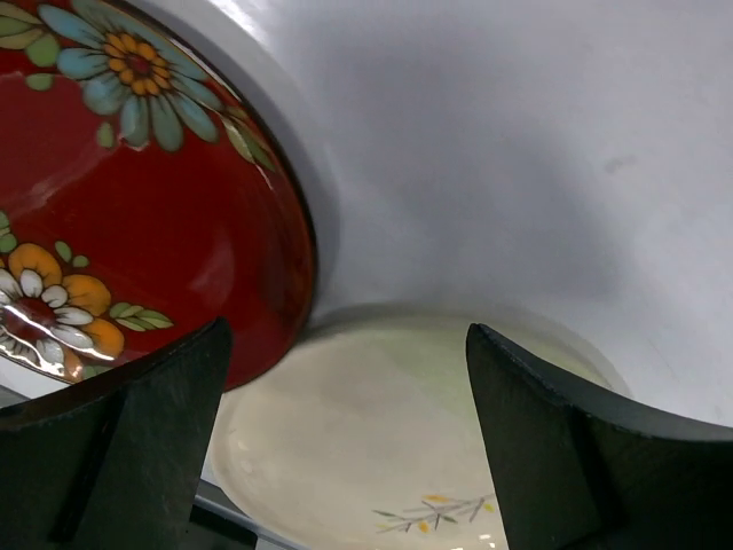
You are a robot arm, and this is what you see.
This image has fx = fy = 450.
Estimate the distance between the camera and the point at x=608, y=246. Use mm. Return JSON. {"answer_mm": 158}
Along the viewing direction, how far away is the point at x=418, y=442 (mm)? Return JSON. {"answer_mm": 221}
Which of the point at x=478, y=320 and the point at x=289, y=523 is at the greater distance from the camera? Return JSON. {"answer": "point at x=289, y=523"}
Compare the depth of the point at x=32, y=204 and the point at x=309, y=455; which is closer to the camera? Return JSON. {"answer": "point at x=32, y=204"}
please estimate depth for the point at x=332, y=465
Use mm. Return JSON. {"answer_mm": 236}
